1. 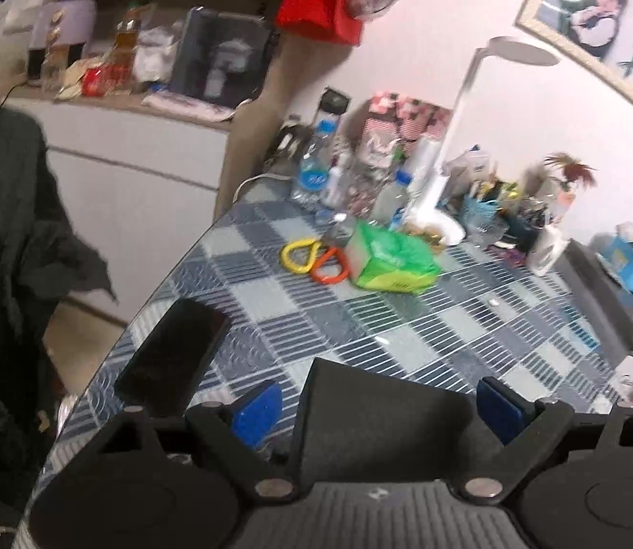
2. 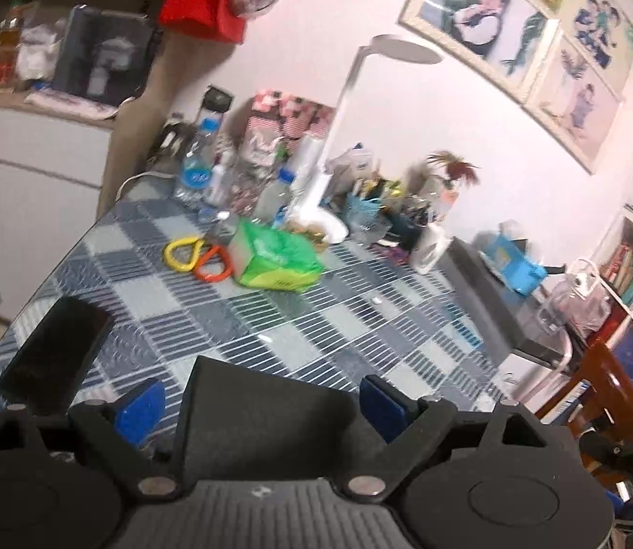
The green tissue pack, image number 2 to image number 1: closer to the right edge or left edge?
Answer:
right edge
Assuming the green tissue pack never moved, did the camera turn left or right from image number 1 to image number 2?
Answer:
right
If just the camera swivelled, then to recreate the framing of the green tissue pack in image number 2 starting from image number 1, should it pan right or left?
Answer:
right
